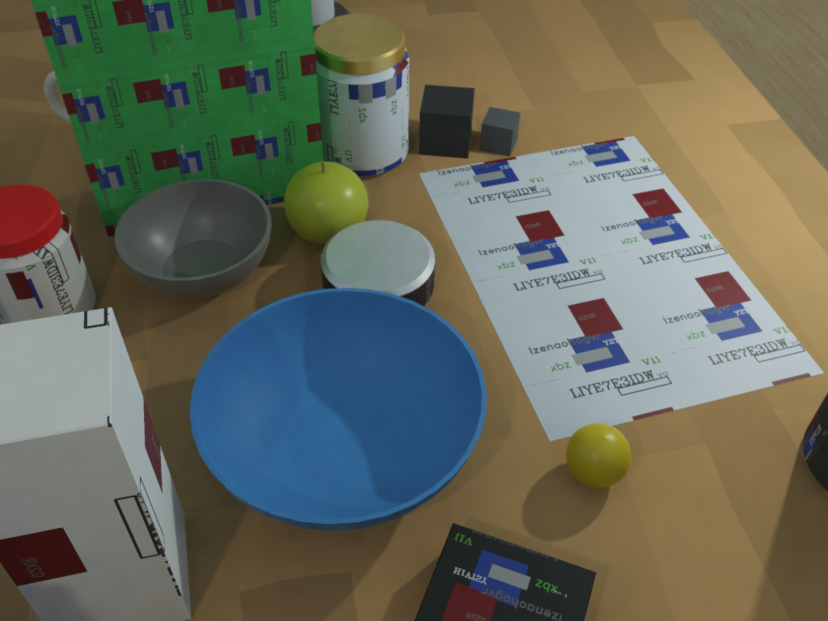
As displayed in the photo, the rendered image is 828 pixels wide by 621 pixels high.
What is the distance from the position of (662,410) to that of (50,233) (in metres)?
0.43

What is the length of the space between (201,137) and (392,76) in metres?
0.16

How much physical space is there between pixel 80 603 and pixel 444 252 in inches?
14.71

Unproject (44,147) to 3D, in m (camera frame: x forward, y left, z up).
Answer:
(0.782, 0.335, 0.148)

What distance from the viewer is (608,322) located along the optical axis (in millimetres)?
642

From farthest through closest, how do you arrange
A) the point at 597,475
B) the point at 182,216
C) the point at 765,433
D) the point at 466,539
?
1. the point at 182,216
2. the point at 765,433
3. the point at 597,475
4. the point at 466,539

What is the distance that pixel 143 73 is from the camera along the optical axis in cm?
61.2

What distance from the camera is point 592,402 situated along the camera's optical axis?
0.59 meters

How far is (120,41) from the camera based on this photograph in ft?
1.94

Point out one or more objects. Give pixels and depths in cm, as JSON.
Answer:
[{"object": "jar", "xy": [363, 92], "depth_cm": 68.9}, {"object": "ball", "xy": [598, 455], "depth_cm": 51.8}]

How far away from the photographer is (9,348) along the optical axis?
37.5cm

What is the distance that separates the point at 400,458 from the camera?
0.55m

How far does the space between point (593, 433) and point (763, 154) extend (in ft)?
1.32

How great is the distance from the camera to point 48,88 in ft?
2.46

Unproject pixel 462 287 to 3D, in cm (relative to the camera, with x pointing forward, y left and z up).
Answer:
(66.6, -3.7, 1.8)

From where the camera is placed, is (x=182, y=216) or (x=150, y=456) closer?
(x=150, y=456)

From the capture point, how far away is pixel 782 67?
2316mm

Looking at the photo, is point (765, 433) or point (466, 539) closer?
point (466, 539)
